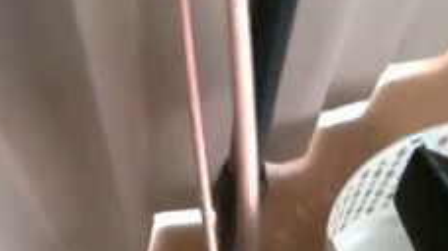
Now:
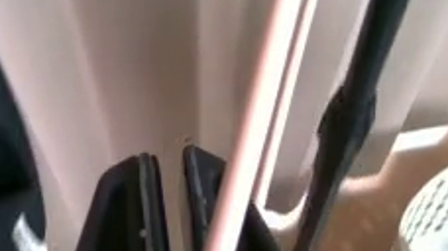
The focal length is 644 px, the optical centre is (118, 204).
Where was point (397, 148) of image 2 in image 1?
[322, 125]
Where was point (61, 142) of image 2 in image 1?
out of view
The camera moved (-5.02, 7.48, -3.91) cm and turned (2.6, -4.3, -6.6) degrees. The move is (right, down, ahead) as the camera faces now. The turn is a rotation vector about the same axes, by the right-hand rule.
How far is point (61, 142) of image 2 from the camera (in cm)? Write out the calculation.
In image 1: out of view, so can't triangulate
Estimated depth ≈ 78.6 cm
